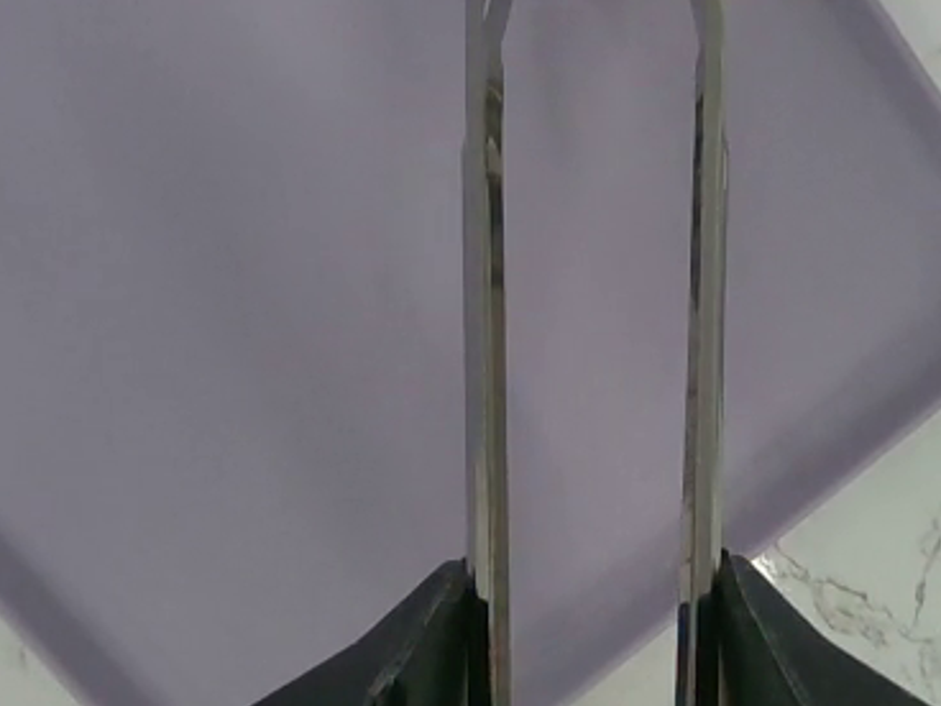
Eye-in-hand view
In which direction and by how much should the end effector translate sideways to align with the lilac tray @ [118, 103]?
Left: 0.098 meters
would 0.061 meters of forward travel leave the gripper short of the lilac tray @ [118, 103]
Yes
